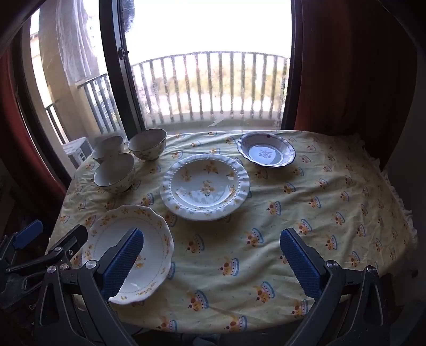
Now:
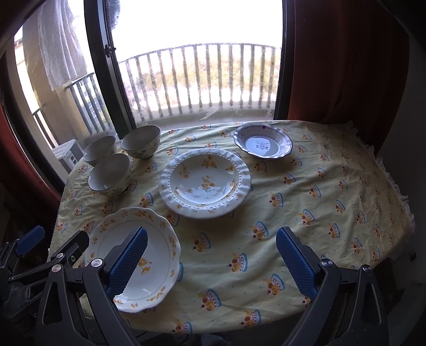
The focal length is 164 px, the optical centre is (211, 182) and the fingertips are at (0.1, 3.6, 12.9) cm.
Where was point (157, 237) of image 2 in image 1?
[153, 235]
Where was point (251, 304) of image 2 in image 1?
[238, 309]
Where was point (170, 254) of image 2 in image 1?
[164, 251]
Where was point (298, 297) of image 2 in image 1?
[288, 306]
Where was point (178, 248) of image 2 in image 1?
[171, 246]
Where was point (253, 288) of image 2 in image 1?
[242, 294]
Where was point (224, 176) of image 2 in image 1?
[224, 182]
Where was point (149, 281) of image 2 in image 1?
[140, 276]
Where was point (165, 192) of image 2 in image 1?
[165, 193]
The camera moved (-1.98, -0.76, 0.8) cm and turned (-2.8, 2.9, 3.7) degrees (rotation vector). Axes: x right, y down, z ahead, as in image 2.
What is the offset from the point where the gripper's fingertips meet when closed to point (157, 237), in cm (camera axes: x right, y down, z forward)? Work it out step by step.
Match in image 1: (153, 235)
Lens distortion: small
Corrected for the turn = (153, 235) rotated by (2.8, -2.9, -3.7) degrees = (148, 231)
Parallax in x = 148 − 157 = -9 px, too small to triangulate
Depth by eye ≈ 29.9 cm
Right of the camera ≈ -10.7 cm
Down from the camera ≈ 10.9 cm
Offset = (right, down, depth) − fingertips = (-10.7, 10.9, 29.9) − (0.1, 3.6, 12.9) = (-10.8, 7.3, 17.0) cm
Between the fingers? no
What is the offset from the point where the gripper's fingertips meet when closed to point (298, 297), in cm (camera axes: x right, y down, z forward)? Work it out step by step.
Match in image 1: (288, 306)
Lens distortion: too large to triangulate
Depth by eye ≈ 21.0 cm
Right of the camera ≈ 15.6 cm
Down from the camera ≈ 20.6 cm
Offset = (right, down, depth) − fingertips = (15.6, 20.6, 21.0) − (0.1, 3.6, 12.9) = (15.5, 17.0, 8.1) cm
Between the fingers? no
